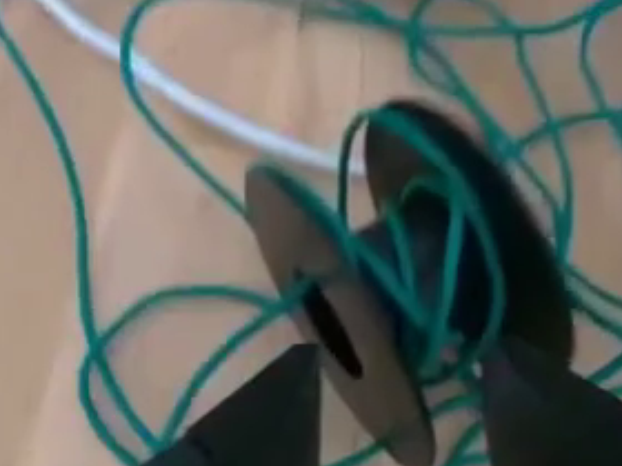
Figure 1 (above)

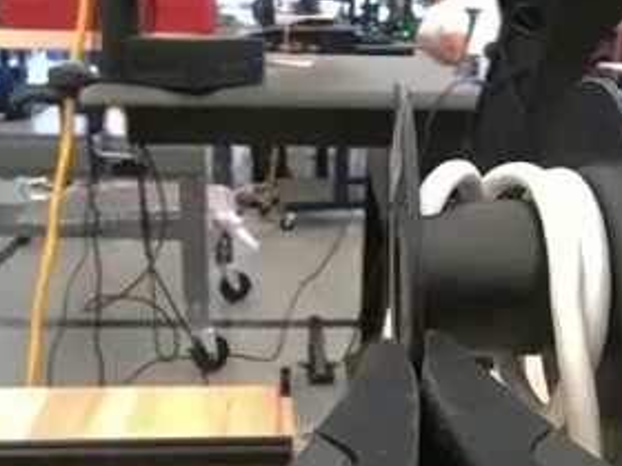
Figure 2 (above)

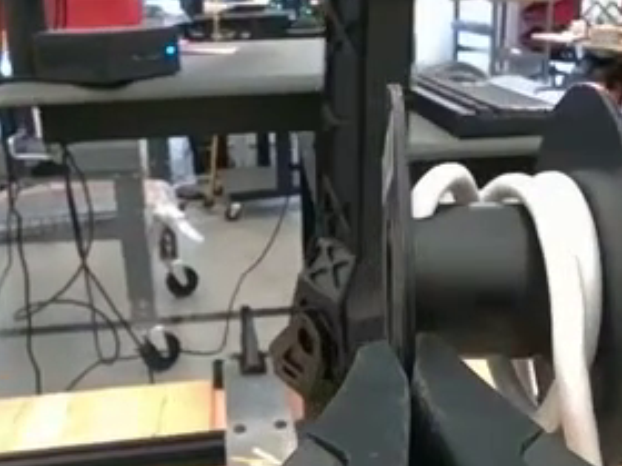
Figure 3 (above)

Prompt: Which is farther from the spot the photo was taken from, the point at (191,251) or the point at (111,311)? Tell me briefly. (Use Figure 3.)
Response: My answer is the point at (191,251).

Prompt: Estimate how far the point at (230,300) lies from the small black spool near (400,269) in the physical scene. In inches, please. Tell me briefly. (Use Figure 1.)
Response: Roughly 2.4 in.

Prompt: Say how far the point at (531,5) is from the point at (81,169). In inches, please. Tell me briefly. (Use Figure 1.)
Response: Just about 5.7 in.

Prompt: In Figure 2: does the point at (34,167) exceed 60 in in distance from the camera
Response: yes

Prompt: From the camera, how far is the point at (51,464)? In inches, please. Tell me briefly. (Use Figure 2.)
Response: 20.2 in.

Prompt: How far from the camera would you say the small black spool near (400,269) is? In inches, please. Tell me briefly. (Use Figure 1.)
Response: Depth: 5.2 in.

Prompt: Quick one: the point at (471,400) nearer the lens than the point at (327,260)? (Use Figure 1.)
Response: no

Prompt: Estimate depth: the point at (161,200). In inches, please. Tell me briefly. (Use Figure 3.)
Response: I'd say 90.3 in.

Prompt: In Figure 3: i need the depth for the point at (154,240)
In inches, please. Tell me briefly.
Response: Somewhere near 84.8 in.

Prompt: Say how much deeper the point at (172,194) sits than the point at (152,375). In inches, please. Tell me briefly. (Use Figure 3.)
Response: Estimated 14.6 in.

